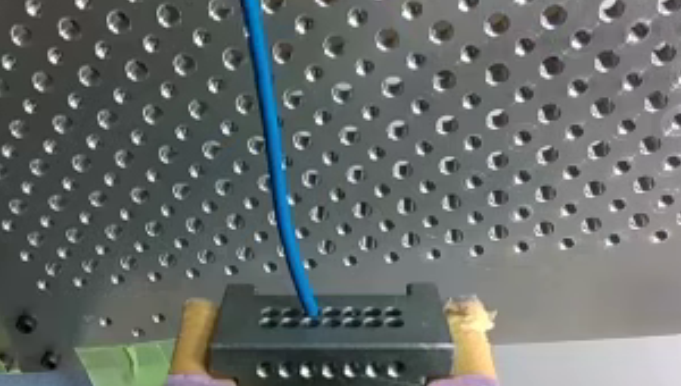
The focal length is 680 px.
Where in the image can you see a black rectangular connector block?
[330,348]

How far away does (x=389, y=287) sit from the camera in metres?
0.340

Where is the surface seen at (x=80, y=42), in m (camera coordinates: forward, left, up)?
(0.267, 0.101, 0.058)

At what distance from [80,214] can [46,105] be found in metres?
0.058

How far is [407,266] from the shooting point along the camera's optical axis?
1.084 ft

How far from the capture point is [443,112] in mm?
279

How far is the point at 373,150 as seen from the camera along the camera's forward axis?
0.973 feet

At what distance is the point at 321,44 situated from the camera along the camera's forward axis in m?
0.263

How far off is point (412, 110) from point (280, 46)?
2.29 inches

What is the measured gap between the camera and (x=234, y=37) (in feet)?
0.862

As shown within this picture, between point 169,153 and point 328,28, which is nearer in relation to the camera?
point 328,28

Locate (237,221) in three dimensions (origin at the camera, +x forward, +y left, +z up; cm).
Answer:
(32.0, 4.9, -1.3)

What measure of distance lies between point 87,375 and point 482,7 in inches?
11.17

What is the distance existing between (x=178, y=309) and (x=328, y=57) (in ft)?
0.524

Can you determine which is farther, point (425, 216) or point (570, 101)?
point (425, 216)

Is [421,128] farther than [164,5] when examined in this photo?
Yes

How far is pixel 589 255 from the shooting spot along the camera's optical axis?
321 millimetres

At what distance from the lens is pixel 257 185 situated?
304 millimetres
